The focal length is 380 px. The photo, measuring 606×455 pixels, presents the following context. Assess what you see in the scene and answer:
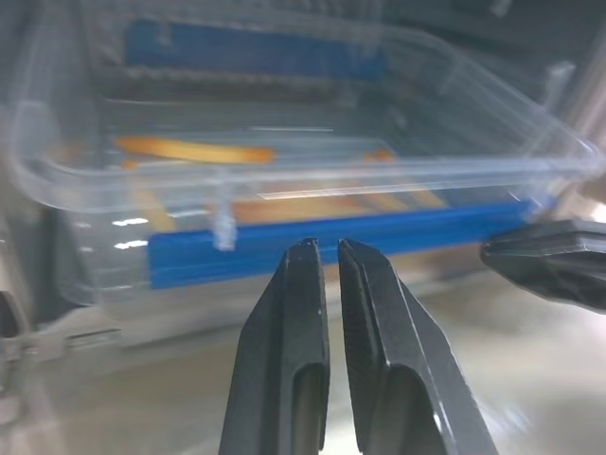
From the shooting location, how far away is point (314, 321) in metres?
0.07

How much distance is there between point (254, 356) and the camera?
6.4cm

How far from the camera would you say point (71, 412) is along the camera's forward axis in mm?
139

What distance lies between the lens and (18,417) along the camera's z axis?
0.442 ft

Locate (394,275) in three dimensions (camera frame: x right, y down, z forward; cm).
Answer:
(1.9, 1.0, 7.8)

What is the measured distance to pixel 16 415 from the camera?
0.443 feet

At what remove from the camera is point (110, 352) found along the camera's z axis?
0.15 metres

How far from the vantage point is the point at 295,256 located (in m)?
0.08

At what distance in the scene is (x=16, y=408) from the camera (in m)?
0.14

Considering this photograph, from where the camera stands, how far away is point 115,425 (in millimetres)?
138
